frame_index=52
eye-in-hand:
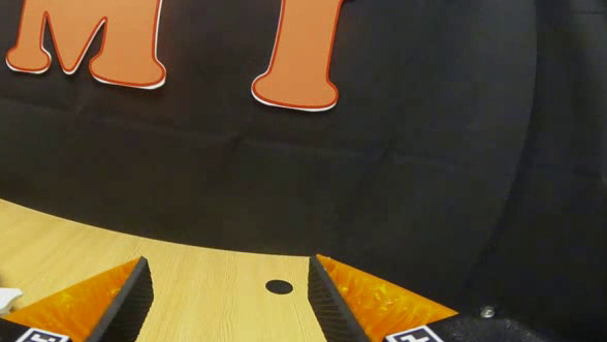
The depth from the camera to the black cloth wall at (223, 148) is 23.9 in.
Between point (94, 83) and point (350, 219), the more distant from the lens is point (350, 219).
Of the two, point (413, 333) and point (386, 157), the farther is point (386, 157).
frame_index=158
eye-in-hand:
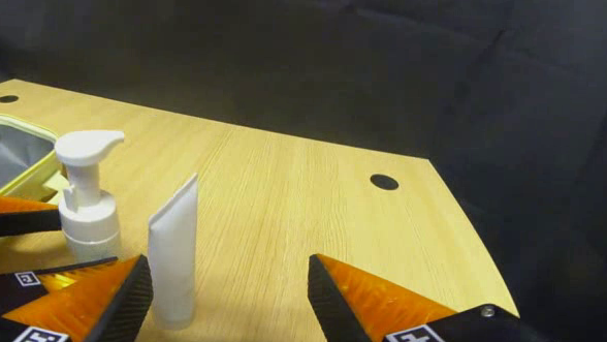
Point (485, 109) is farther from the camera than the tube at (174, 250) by 16.4 in.
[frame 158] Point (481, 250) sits 17.7 in from the camera.
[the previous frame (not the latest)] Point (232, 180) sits 25.2 in from the camera.
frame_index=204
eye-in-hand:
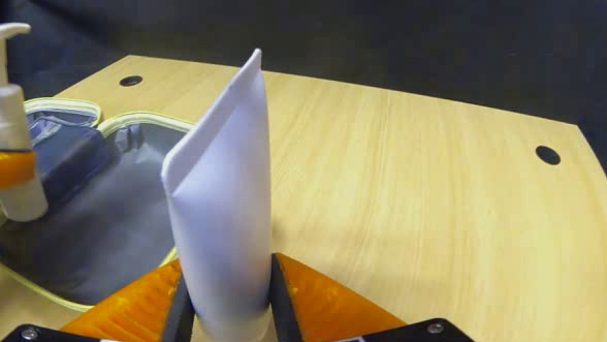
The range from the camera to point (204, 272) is 3.8 in.
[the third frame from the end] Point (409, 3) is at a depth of 21.8 in.
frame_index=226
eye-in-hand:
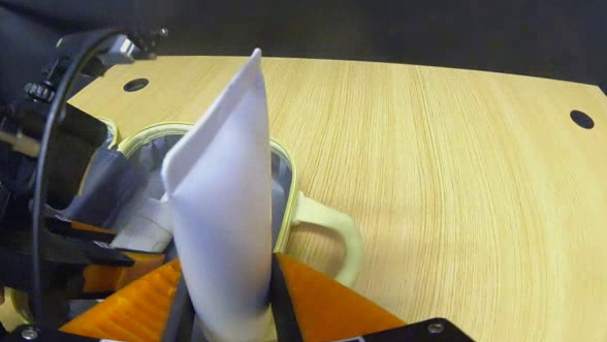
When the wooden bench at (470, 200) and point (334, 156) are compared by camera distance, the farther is point (334, 156).
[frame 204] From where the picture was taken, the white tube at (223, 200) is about 3.4 in away.
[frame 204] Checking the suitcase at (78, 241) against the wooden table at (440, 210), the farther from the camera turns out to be the wooden table.
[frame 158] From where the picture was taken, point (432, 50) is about 22.0 in away.
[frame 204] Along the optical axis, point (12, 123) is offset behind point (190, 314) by 2.4 in.
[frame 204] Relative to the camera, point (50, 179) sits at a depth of 12.2 in.
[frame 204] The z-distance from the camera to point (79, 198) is 13.8 in.
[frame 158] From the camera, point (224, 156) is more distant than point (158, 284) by 13.3 in.
